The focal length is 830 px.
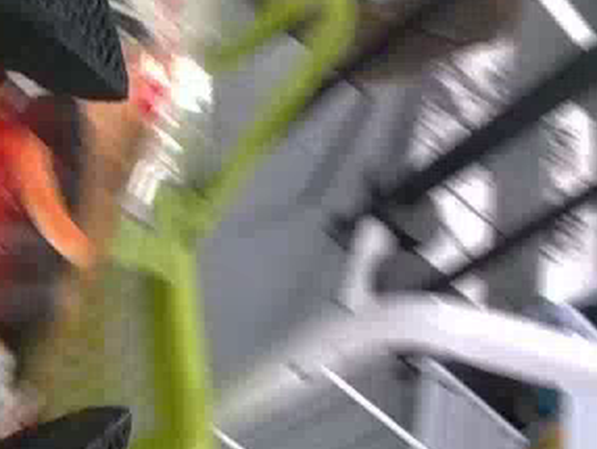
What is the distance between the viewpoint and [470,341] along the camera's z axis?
0.299 meters

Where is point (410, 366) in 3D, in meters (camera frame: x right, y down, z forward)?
(0.296, 0.377, 2.155)

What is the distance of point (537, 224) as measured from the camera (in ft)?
6.642

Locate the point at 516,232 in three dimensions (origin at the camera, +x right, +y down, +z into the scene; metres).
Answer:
(0.559, 0.021, 2.064)

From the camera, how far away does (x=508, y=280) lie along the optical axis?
2787 millimetres

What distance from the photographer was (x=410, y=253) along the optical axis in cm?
239.3

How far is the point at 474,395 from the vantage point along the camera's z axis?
220.3cm

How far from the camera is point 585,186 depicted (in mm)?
1924

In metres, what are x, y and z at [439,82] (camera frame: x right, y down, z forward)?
(0.544, -0.549, 3.150)

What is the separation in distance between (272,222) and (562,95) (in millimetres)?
772

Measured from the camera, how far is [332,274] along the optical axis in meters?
2.131

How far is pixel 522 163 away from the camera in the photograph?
335.3 cm

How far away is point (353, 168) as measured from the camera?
7.993 ft
